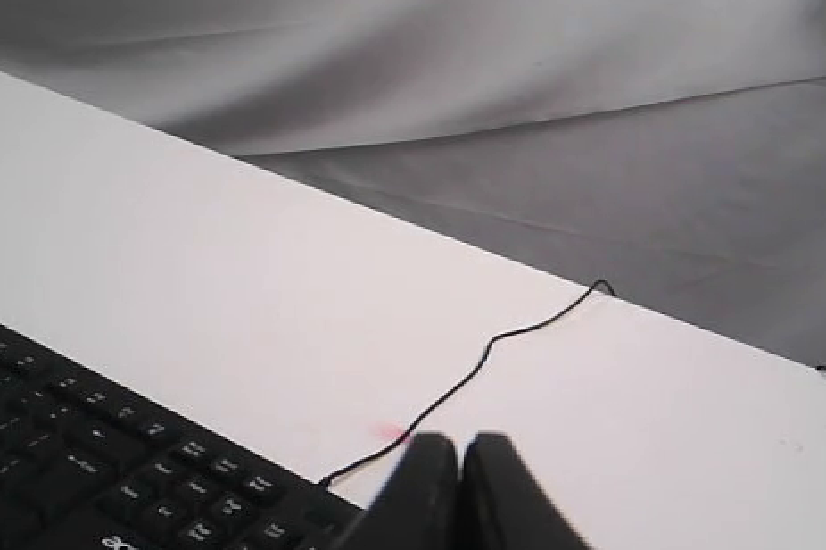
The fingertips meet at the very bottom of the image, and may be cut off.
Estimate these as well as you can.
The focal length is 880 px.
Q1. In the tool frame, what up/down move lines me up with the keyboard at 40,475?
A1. down by 12.9cm

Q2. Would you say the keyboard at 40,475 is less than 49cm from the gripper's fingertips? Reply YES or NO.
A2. YES

